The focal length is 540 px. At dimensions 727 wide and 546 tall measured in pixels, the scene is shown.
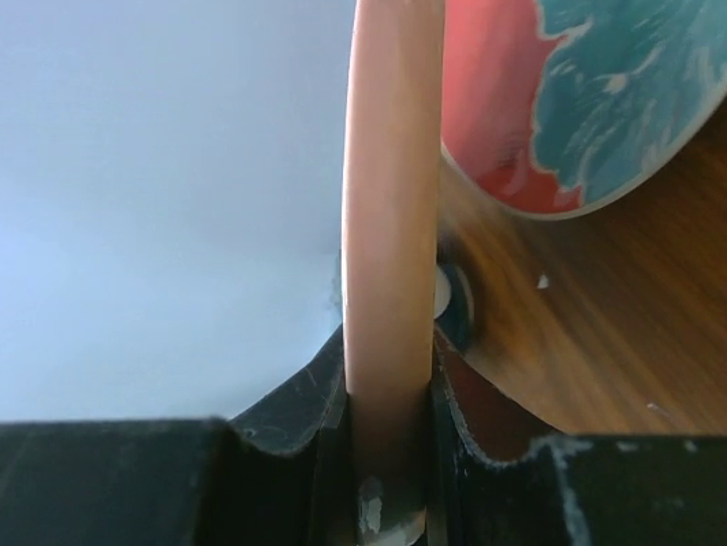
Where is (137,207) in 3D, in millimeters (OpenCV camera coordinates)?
(-187, -55, 456)

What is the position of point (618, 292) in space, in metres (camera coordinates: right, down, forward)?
(0.114, 0.009, 0.233)

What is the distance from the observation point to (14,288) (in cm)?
46.8

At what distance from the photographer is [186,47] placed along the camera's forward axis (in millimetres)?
378

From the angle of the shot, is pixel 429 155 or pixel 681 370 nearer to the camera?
pixel 429 155

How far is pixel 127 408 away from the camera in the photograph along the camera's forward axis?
25.01 inches

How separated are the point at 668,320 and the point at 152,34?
357 millimetres

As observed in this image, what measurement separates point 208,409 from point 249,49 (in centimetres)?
46.7

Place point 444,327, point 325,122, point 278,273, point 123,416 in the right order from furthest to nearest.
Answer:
point 123,416 → point 278,273 → point 325,122 → point 444,327

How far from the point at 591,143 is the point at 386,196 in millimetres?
156

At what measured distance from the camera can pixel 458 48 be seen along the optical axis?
0.285 m

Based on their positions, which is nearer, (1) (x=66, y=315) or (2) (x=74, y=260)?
(2) (x=74, y=260)

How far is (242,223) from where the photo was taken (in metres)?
0.508

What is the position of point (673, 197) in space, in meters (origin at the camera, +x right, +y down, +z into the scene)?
(0.119, -0.029, 0.197)

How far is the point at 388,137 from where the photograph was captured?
0.281 feet

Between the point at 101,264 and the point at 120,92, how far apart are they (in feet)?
0.546

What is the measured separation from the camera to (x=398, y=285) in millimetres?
90

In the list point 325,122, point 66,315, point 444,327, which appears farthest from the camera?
point 66,315

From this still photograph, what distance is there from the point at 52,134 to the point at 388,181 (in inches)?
15.23

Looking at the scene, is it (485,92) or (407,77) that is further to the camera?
(485,92)

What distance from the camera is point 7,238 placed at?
0.435 m

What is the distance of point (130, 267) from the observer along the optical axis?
498 mm

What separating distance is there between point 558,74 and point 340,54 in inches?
9.04
